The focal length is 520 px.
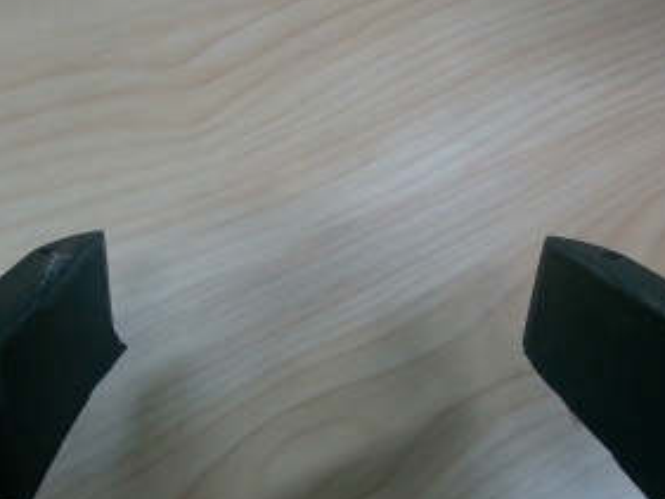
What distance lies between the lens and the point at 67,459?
0.326 feet

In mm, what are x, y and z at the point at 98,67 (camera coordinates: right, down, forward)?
(-73, -57, 152)

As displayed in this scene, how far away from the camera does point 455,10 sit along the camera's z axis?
0.591ft

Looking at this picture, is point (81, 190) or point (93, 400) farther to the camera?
point (81, 190)

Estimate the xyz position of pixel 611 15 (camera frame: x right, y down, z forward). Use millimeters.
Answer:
(94, -80, 186)

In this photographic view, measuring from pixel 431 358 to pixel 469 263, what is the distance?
0.027 metres

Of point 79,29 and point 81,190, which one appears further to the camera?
point 79,29

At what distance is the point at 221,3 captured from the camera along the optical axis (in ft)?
0.562

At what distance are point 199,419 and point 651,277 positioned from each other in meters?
0.085

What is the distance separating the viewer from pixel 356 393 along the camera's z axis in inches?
4.49

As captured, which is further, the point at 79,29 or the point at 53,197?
the point at 79,29

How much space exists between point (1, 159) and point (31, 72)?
1.35 inches

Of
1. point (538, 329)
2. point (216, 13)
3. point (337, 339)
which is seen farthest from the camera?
point (216, 13)

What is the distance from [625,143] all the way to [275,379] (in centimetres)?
12.2

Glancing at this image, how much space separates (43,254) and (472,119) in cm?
12.4

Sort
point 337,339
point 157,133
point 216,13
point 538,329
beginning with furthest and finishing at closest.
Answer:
point 216,13, point 157,133, point 337,339, point 538,329

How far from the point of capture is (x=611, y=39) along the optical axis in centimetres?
18.0

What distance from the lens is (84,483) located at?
9.8 centimetres

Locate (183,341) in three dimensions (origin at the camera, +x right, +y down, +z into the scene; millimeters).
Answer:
(-34, 21, 115)

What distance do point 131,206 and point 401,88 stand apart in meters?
0.088

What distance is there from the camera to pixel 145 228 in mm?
127

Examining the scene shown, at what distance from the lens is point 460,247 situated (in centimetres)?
13.5

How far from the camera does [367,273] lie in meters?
0.129
